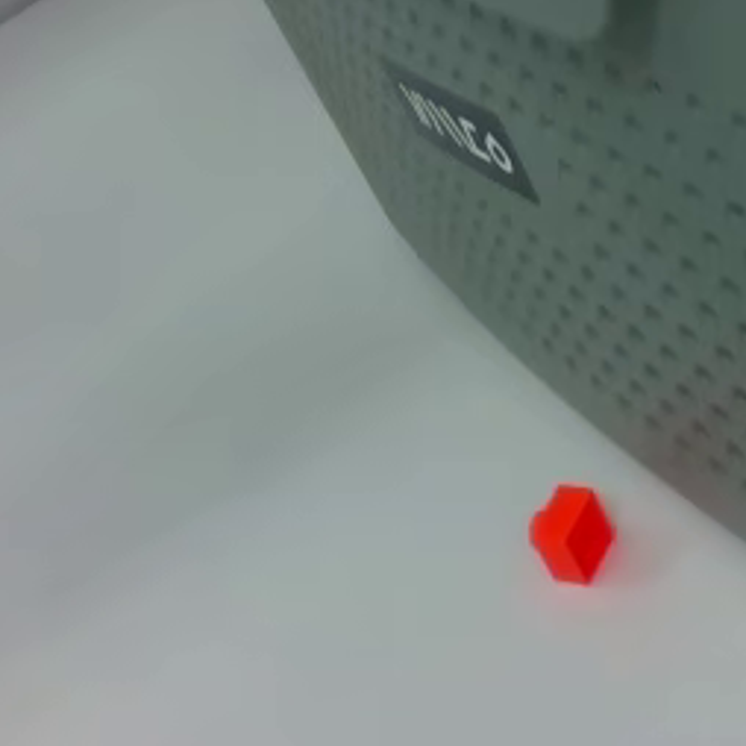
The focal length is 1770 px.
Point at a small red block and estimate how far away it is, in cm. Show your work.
Pixel: (571, 530)
Edges: (549, 564), (599, 502)
Span in pixels = sqrt((599 - 549)^2 + (564 - 502)^2) = 80 px
Real span ≈ 1.7 cm
Distance from the camera = focal length * real span / span in pixels = 1770 * 1.7 / 80 = 37.6 cm
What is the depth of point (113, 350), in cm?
53.9
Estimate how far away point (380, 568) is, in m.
0.423
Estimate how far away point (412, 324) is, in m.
0.489
